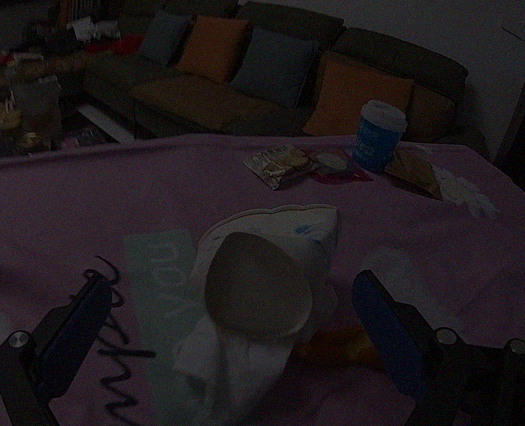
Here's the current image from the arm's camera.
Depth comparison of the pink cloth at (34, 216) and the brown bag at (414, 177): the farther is the brown bag.
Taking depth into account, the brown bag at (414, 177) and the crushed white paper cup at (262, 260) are 0.29 m apart.
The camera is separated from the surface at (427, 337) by 0.07 m.
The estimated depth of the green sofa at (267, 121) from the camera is 1.20 m.
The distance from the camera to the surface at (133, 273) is 0.17 m.
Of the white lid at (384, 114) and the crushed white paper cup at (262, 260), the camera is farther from the white lid.
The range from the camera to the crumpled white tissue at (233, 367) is 0.12 m.
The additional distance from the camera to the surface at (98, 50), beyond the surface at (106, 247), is 1.70 m.
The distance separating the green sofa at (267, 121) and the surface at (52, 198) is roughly 1.08 m.
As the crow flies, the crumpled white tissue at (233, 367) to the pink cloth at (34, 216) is 0.18 m.
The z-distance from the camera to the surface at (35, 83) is 0.69 m.
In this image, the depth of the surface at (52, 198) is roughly 0.20 m.
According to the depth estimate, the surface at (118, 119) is 1.78 m from the camera.
